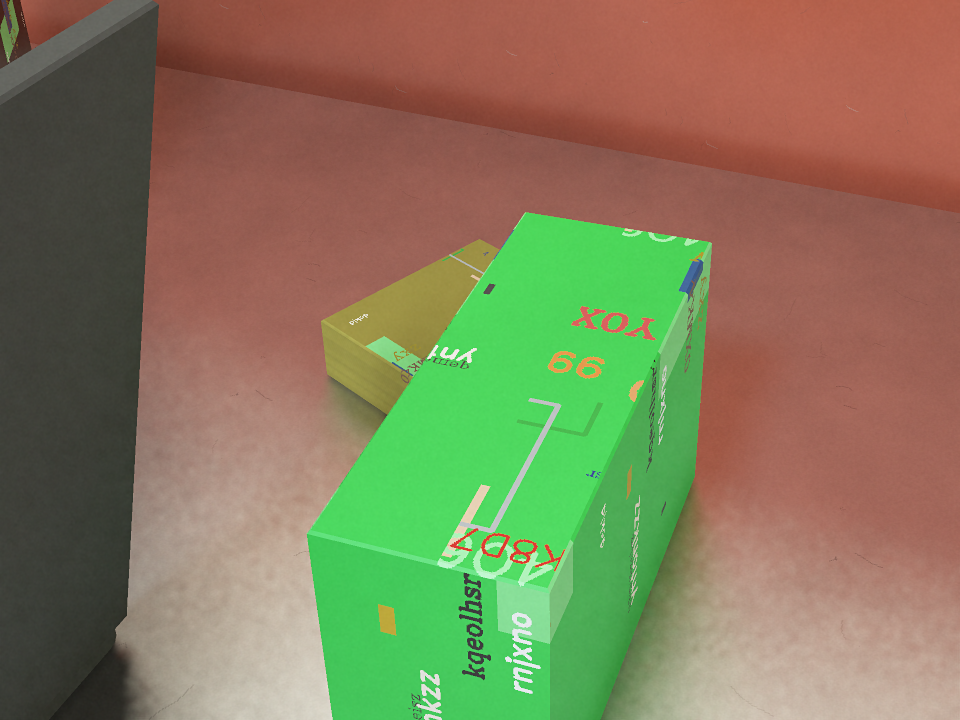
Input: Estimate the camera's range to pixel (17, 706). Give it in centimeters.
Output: 41 centimetres
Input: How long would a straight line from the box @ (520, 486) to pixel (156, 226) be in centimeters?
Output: 36 centimetres
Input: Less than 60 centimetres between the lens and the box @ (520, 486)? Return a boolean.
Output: True
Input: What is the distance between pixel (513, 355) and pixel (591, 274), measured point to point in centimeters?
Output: 5 centimetres
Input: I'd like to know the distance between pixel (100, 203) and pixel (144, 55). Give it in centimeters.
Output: 4 centimetres
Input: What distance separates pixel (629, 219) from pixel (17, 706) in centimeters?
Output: 36 centimetres
